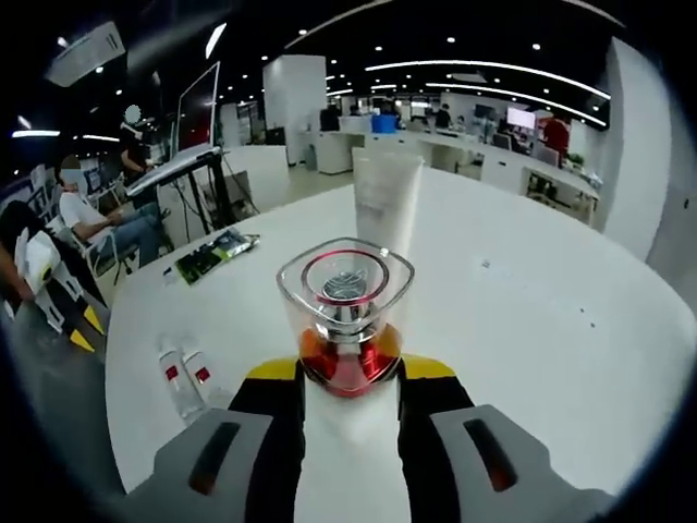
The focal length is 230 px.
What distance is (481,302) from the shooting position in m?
0.267

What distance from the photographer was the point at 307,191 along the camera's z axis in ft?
9.680

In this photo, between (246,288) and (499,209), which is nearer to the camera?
(246,288)

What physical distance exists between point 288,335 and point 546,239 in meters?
0.571

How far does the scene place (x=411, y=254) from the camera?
1.204ft

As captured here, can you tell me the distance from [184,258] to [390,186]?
43.2 centimetres

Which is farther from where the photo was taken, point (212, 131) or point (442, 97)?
point (442, 97)

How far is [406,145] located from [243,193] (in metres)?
1.821

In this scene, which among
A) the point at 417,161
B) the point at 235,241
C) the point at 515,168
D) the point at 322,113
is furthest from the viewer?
the point at 322,113

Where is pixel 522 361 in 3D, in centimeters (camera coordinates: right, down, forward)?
(19.1, 11.6, 18.4)

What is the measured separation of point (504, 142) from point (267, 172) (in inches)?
137.95

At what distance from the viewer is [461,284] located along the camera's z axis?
0.980 ft

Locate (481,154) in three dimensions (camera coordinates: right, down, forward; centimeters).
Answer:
(118.9, -93.1, 169.2)

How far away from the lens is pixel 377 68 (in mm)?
4189

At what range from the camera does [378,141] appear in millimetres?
2575

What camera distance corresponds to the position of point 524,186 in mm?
1773

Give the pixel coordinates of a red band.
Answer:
(349, 300)

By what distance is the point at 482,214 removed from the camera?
0.506 metres
